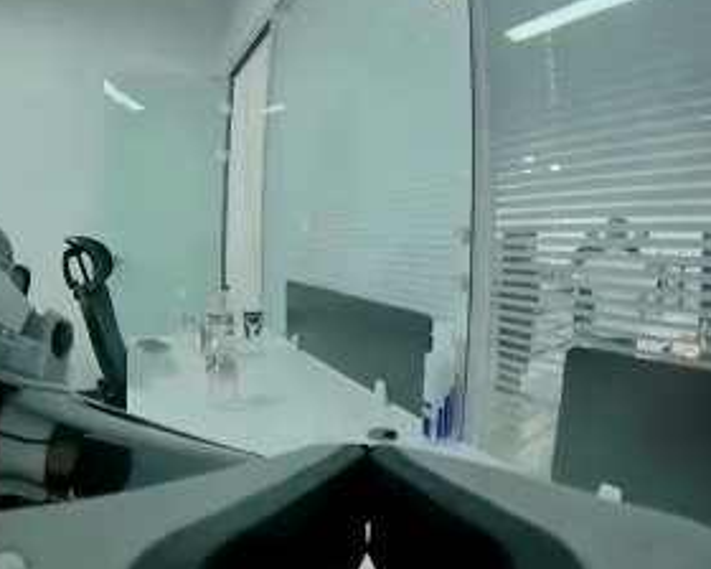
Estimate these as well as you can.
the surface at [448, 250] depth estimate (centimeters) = 78.5
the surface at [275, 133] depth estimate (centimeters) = 162.6
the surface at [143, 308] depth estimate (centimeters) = 240.1
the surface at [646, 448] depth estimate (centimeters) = 42.6
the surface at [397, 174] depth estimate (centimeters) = 92.3
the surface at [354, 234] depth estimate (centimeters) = 109.5
